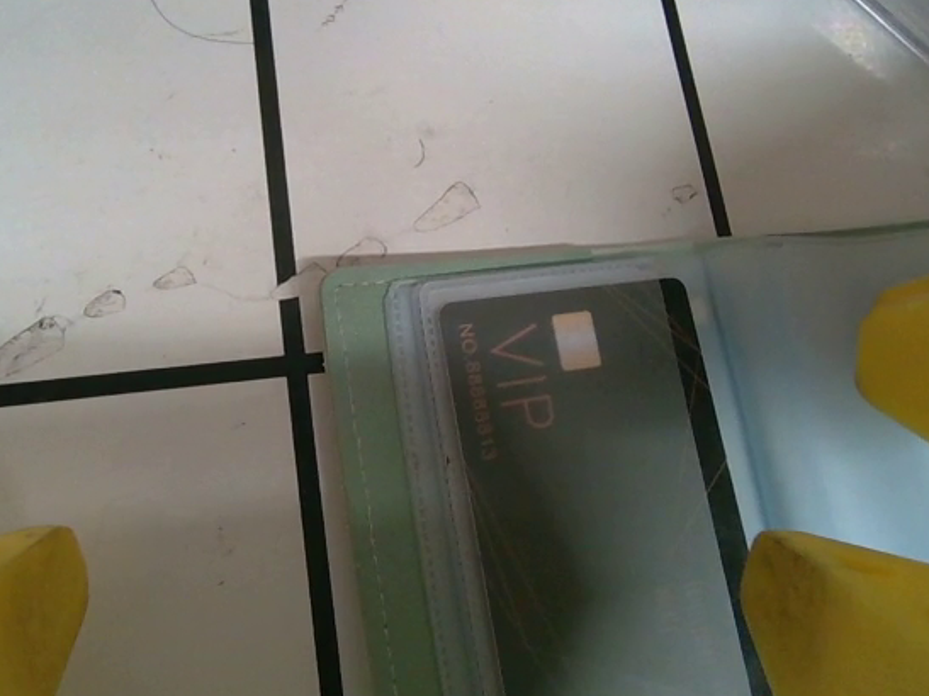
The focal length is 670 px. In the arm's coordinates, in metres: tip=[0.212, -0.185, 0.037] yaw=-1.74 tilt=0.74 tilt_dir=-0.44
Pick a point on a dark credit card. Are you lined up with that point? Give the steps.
Dark credit card: pixel (608, 533)
Going straight down, the gripper lands at: (374, 544)
Gap right in the image ~ 0.044 m
Gap up in the image ~ 0.001 m
Image right, in the arm's axes = (cos(yaw), sin(yaw)) = (cos(-1.74), sin(-1.74)) = (-0.168, -0.986)
Image up, in the arm's axes = (-sin(yaw), cos(yaw)) = (0.986, -0.168)
Move = gap right * image right + gap up * image up = 0.044 * (-0.168, -0.986) + 0.001 * (0.986, -0.168) = (-0.006, -0.044) m
New position = tip + move = (0.212, -0.185) + (-0.006, -0.044) = (0.206, -0.229) m
Distance to move = sqrt((-0.006)**2 + (-0.044)**2) = 0.044 m
Lined up (within 0.02 m)? 0.044 >= 0.02, so no
